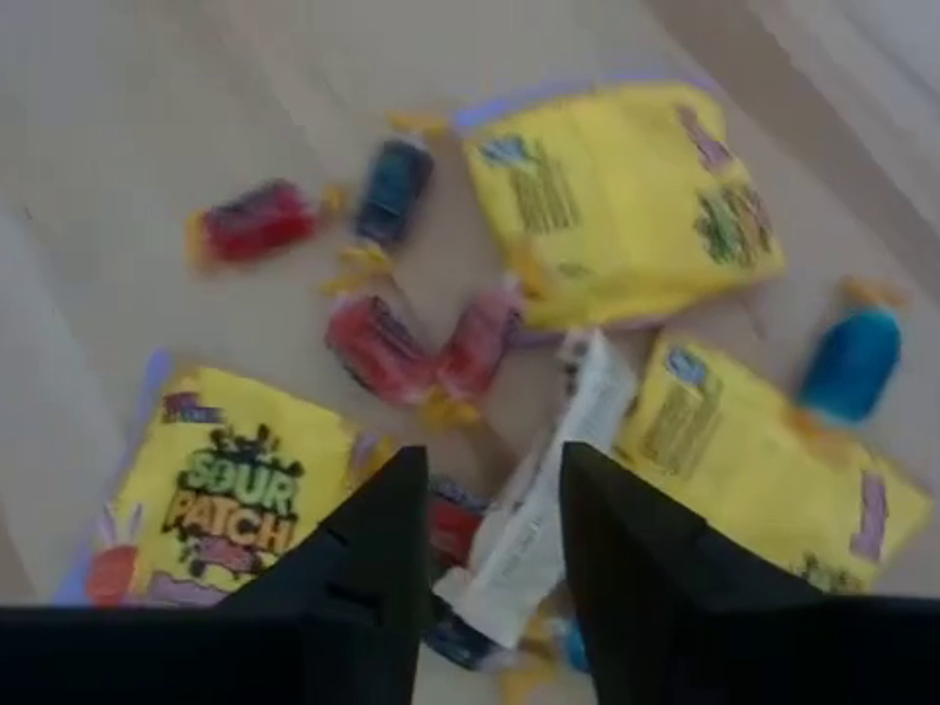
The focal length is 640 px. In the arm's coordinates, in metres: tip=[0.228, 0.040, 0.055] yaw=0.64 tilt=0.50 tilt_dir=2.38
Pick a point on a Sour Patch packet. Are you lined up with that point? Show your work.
Sour Patch packet: at (222, 492)
Going straight down, the gripper lands at: (482, 456)
Gap right in the picture: about -0.069 m
Gap up in the picture: about -0.009 m
Picture right, in the arm's axes = (cos(yaw), sin(yaw)) = (cos(0.64), sin(0.64)) = (0.802, 0.597)
Picture up, in the arm's axes = (-sin(yaw), cos(yaw)) = (-0.597, 0.802)
Move = gap right * picture right + gap up * picture up = -0.069 * (0.802, 0.597) + (-0.009) * (-0.597, 0.802) = (-0.050, -0.048) m
New position = tip + move = (0.228, 0.040) + (-0.050, -0.048) = (0.178, -0.008) m
Length of the move = sqrt((-0.050)^2 + (-0.048)^2) = 0.069 m
Lined up (within 0.02 m)? 0.069 >= 0.02, so no
